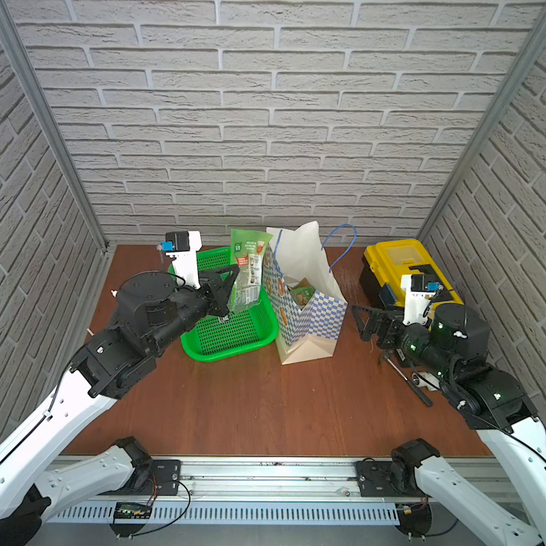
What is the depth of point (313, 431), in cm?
82.9
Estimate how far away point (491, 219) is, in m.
0.897
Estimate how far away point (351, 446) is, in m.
0.808
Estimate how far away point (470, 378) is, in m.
0.480
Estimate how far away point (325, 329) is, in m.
0.846
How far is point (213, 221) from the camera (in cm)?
118.6
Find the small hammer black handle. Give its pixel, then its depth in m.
(386, 354), 0.945 m
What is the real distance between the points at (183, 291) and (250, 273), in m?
0.159
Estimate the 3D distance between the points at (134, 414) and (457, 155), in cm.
117.2
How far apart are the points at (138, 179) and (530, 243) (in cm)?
107.5
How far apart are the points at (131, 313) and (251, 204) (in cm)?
80.6
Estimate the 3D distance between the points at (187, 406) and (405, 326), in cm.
57.5
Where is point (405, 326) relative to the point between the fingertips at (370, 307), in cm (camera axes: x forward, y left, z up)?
-10.2, -2.4, -2.4
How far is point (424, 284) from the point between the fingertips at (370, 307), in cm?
14.1
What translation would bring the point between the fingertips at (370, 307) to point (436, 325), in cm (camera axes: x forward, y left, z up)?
-19.1, -2.6, -1.0
